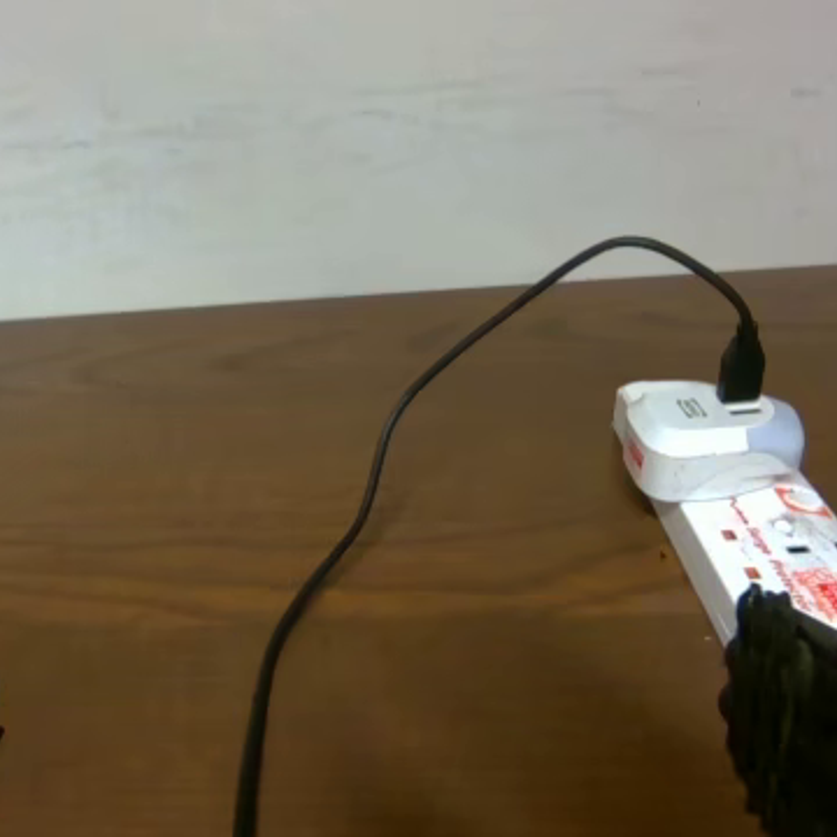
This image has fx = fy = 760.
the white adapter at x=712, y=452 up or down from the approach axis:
down
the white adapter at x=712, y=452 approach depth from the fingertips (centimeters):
20.9
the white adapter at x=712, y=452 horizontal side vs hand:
right
